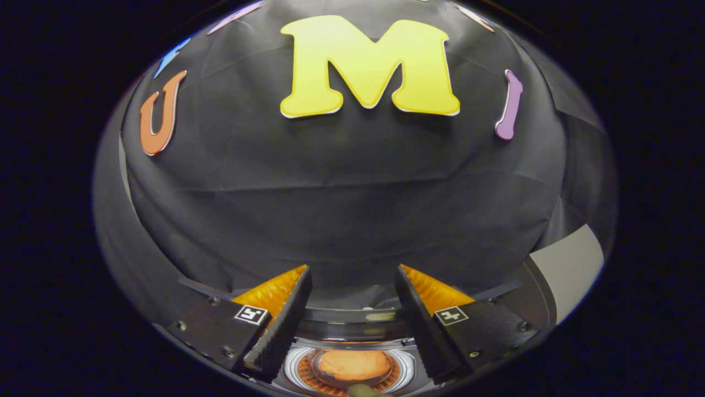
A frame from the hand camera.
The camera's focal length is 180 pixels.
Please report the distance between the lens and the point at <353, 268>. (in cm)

~56.3 centimetres

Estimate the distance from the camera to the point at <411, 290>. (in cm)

~10.3 centimetres

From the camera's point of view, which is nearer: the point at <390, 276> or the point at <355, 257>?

the point at <355, 257>

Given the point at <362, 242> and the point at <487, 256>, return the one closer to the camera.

the point at <362, 242>

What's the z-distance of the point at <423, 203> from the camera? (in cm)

~44.2 centimetres

